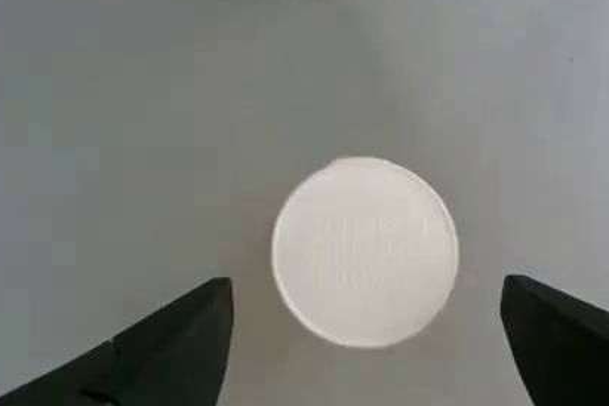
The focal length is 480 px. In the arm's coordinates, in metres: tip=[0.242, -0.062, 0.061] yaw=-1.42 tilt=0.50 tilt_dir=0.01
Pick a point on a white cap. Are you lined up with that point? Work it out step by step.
White cap: pixel (363, 255)
Spot straight below the gripper: (380, 301)
Gap right in the picture ≈ -0.005 m
Gap up in the picture ≈ 0.010 m
Picture right, in the arm's axes = (cos(yaw), sin(yaw)) = (cos(-1.42), sin(-1.42)) = (0.150, -0.989)
Picture up, in the arm's axes = (-sin(yaw), cos(yaw)) = (0.989, 0.150)
Move = gap right · picture right + gap up · picture up = -0.005 · (0.150, -0.989) + 0.010 · (0.989, 0.150) = (0.009, 0.006) m
Goal = tip + move = (0.242, -0.062) + (0.009, 0.006) = (0.251, -0.056) m
Length of the move = √(0.009² + 0.006²) = 0.011 m
Lined up (within 0.02 m)? 0.011 < 0.02, so yes
